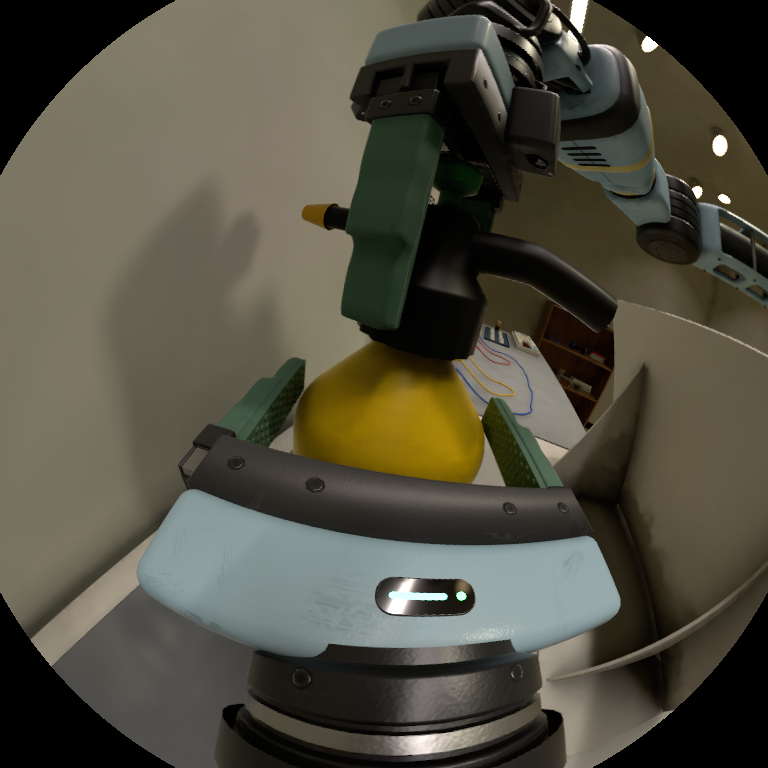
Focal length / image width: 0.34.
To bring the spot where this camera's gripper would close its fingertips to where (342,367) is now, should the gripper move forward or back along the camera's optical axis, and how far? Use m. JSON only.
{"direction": "back", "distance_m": 0.022}

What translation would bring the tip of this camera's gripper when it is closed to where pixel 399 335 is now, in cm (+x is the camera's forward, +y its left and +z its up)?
(-5.2, 0.2, 2.4)

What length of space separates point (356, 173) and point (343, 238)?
89 millimetres

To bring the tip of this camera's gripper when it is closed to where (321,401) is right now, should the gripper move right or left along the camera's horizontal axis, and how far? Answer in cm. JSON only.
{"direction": "left", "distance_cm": 3.8}

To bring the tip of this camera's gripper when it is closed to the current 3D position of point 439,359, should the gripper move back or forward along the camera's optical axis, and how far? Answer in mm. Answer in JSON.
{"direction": "back", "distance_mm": 38}

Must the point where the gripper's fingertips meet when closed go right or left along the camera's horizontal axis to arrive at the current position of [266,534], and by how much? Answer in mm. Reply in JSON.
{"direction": "left", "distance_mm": 31}

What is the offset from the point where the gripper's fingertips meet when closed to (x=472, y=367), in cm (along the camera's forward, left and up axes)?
(50.6, -22.2, 4.8)

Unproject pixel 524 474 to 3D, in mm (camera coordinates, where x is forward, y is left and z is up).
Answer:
(99, -61, -39)

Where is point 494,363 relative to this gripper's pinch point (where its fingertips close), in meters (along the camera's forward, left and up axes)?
(0.585, -0.321, 0.066)

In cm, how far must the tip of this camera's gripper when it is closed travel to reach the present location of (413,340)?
5.6

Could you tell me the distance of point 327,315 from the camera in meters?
0.332

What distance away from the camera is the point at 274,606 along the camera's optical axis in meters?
0.029

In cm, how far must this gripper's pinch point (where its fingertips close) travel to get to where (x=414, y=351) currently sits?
5.3

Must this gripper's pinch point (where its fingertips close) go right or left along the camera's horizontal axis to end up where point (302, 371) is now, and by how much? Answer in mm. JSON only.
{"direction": "left", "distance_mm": 53}

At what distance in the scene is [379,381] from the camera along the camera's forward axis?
113mm

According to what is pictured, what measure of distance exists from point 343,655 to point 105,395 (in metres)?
0.192

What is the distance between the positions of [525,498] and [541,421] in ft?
1.631

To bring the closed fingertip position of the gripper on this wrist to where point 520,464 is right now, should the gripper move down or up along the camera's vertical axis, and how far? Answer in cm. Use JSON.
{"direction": "down", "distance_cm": 3.1}

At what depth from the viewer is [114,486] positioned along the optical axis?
11.2cm

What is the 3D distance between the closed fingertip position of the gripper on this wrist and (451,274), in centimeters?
7.7
